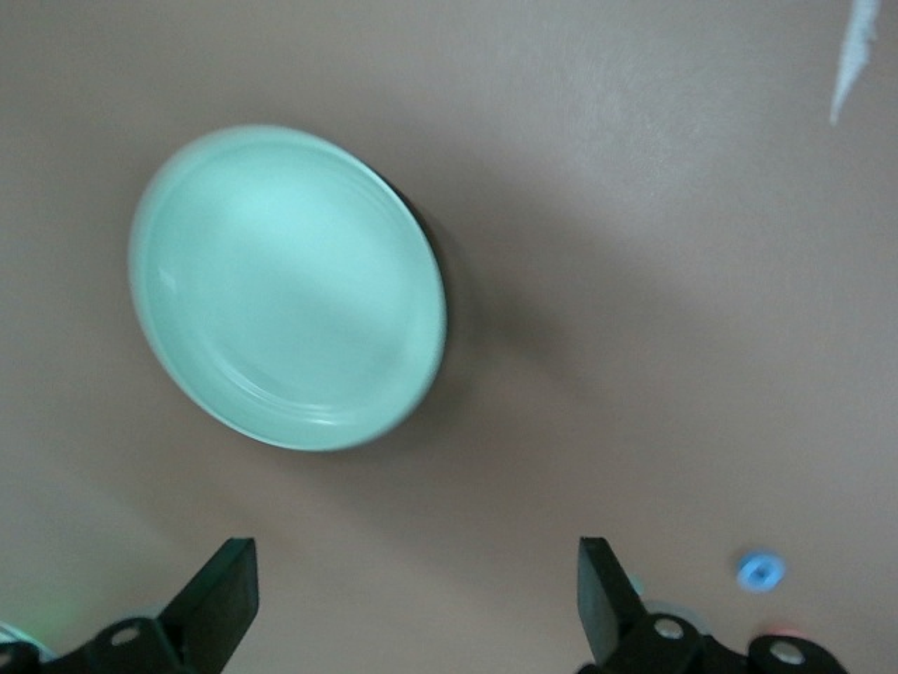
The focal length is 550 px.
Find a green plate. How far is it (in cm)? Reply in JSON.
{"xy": [288, 284], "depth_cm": 34.6}
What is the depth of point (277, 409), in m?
0.369
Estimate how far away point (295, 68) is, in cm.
30.5
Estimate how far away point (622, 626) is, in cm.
11.3
